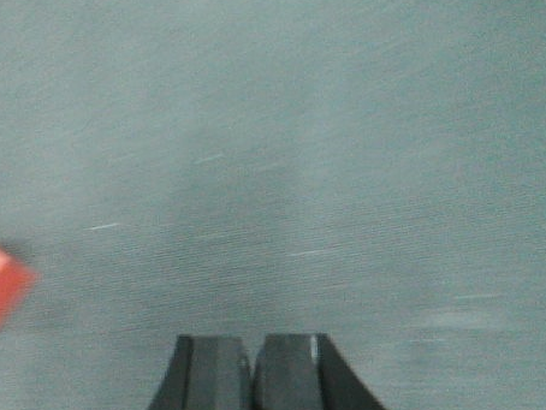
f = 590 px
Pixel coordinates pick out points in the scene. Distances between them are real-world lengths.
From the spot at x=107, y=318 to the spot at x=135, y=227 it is 4.7 cm.
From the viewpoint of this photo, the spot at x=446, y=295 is 27.9 cm away.
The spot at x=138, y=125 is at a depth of 32.0 cm.
